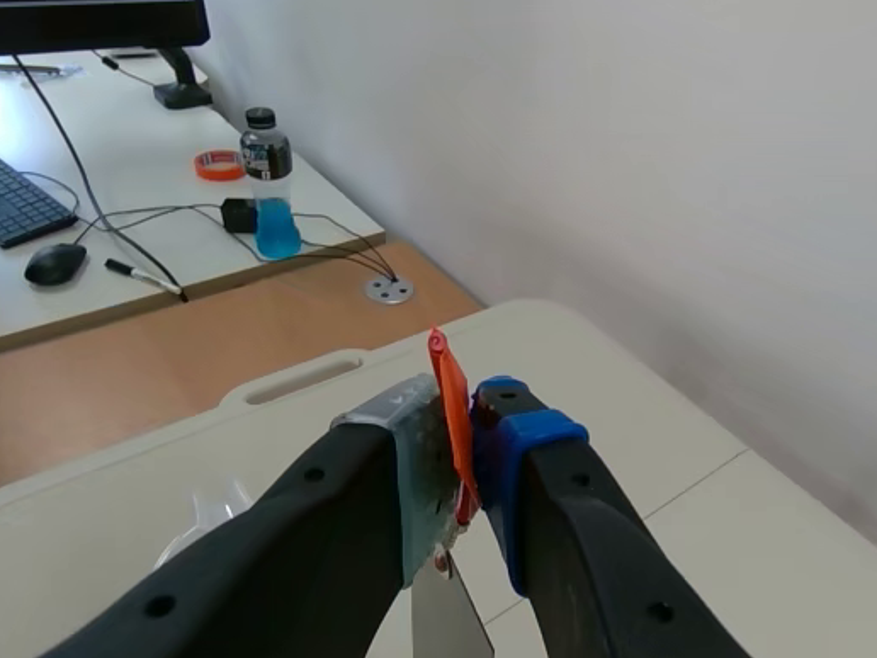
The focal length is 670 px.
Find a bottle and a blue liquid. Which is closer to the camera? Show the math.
Bottle: pixel (267, 147), depth: about 94.0 cm
Blue liquid: pixel (277, 235), depth: about 105.3 cm
Compare the depths: 94.0 < 105.3
Closer to the camera: bottle
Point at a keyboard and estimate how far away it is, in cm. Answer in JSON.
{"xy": [17, 211], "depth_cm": 103.4}
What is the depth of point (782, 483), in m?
0.537
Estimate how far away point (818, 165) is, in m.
0.566
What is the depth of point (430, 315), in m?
1.015
